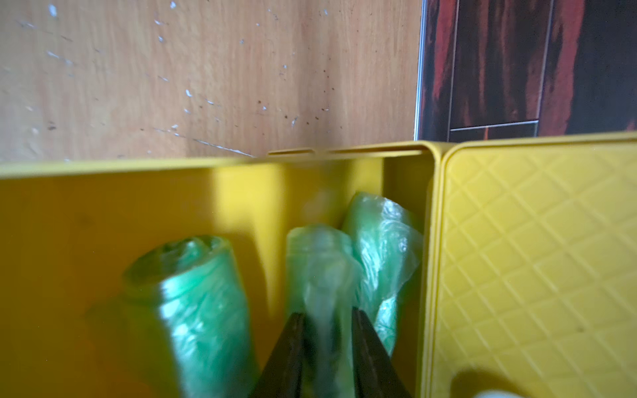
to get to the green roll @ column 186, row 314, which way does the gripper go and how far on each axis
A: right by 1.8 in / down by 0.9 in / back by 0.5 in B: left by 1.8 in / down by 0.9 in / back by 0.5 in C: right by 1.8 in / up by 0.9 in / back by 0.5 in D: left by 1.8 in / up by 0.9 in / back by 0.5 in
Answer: D
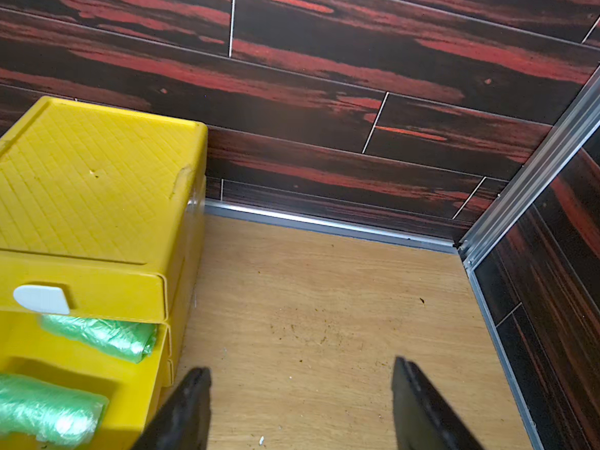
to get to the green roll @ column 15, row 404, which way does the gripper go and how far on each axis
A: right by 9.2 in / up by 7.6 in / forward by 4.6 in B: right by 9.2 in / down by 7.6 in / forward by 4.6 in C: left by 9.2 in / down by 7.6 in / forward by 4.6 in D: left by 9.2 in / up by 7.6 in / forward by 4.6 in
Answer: C
